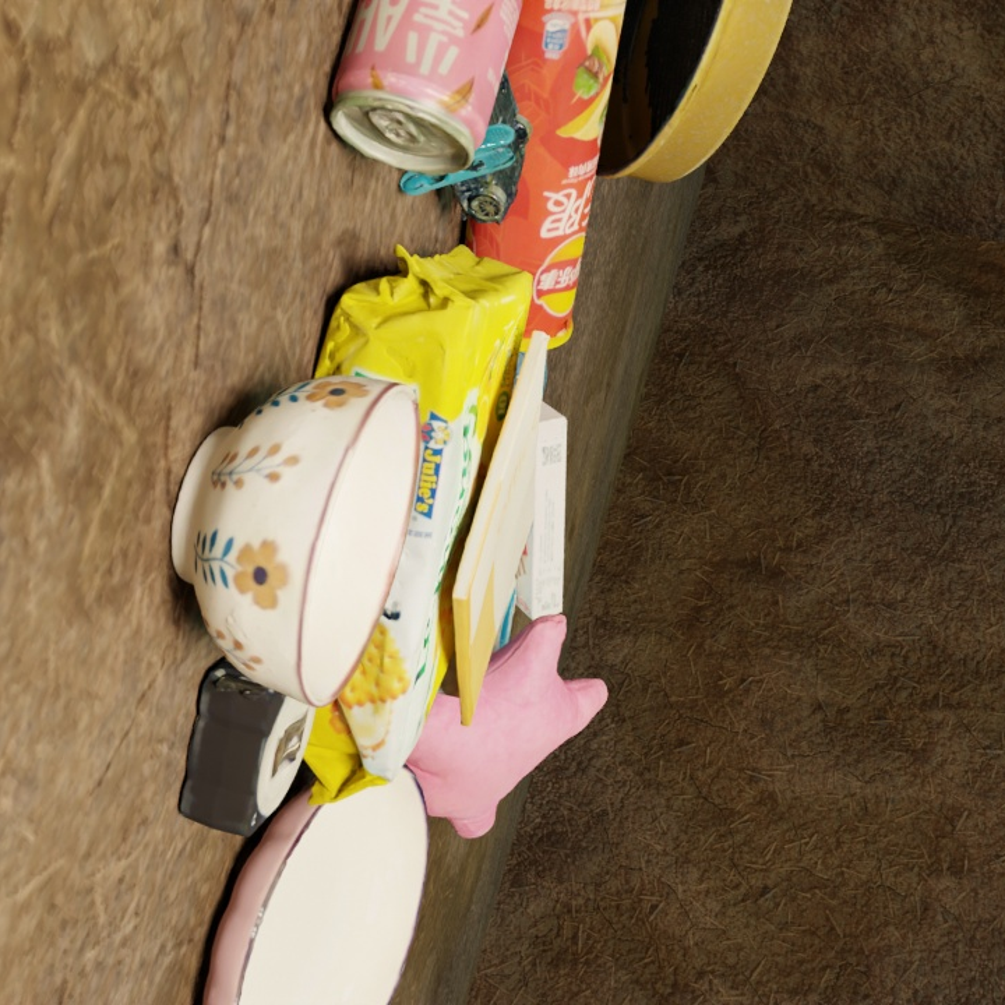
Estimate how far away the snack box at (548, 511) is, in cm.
91.6
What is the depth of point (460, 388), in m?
0.561
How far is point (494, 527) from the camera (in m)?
0.734
